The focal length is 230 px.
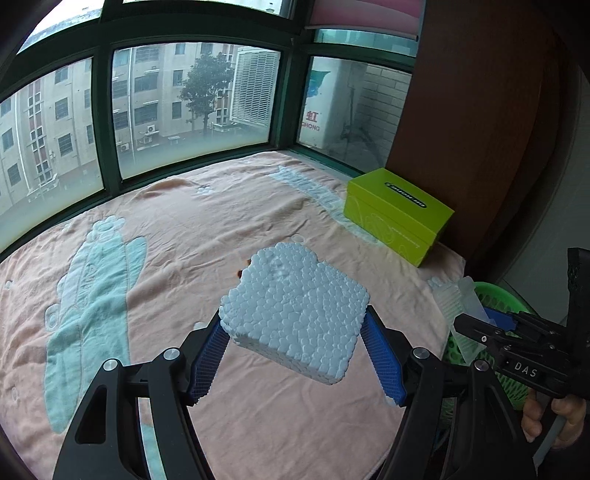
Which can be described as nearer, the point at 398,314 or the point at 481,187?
the point at 398,314

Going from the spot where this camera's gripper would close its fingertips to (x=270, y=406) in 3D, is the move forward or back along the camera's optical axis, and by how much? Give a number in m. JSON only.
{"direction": "forward", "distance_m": 0.067}

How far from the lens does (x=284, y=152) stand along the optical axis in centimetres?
80.0

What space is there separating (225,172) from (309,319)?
1.931ft

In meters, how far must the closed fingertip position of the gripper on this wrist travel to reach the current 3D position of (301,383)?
0.14

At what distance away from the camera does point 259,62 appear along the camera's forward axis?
1.822 ft

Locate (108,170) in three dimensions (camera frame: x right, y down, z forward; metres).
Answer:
(-0.474, -0.207, 0.404)

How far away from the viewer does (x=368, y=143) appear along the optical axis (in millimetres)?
1113

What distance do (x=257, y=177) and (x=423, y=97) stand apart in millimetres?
469

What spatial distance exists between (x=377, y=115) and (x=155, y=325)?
129.9 centimetres

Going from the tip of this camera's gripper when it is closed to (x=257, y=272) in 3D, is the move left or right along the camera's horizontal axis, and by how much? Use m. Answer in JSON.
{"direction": "left", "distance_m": 0.018}

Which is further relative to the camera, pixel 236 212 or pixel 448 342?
pixel 236 212

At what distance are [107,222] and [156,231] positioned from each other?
0.15 meters

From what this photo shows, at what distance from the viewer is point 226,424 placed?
6.85 inches

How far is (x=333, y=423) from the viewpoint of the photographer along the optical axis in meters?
0.19

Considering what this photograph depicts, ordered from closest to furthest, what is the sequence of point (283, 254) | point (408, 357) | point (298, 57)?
point (408, 357) → point (283, 254) → point (298, 57)

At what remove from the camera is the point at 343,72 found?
2.506 feet

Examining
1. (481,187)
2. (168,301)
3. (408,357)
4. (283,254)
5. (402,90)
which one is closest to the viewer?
(408,357)

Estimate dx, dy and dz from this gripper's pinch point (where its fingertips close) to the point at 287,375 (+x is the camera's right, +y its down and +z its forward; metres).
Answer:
(-0.008, 0.104, 0.098)

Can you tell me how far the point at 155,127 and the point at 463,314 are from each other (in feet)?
2.41

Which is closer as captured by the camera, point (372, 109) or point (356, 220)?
point (356, 220)

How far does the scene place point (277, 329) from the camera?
9.5 cm

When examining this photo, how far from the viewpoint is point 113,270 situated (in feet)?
0.94

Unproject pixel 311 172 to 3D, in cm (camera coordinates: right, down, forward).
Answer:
(5.0, -24.0, 66.2)

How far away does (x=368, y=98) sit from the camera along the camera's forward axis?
99.2 centimetres

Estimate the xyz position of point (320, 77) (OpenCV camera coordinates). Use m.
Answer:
(0.119, -0.786, 0.805)

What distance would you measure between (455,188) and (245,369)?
20.72 inches
